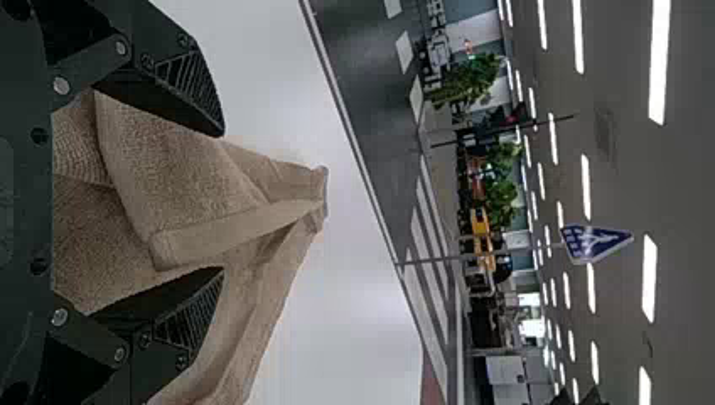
how far away is the spot at pixel (x=673, y=365) from the spot at pixel (x=381, y=216)
Report lengths in feet. Leave out the unit.
=> 12.8
Which has the lower depth value, the spot at pixel (x=446, y=71) or the spot at pixel (x=420, y=248)?
=> spot at pixel (x=420, y=248)
Find the distance between the spot at pixel (x=700, y=144) and the camera. Report lengths in feet. Leave out the unit.
=> 9.7
Let me know the depth of the spot at pixel (x=673, y=365). Report lengths in feet. Leave out the unit.
=> 13.8
From the camera's point of view, is the spot at pixel (x=636, y=334) more than 30 feet away? (yes/no)
=> no
What's the depth to the spot at pixel (x=381, y=216), in feet? Leave out the unit.
=> 12.0
Let me check the distance from the spot at pixel (x=420, y=248) to the spot at pixel (x=270, y=343). Report lengths in feet. Leave out the unit.
=> 15.8
Give me the depth of the spot at pixel (x=270, y=343). Report lengths in feet. Leave out the unit.
=> 1.1
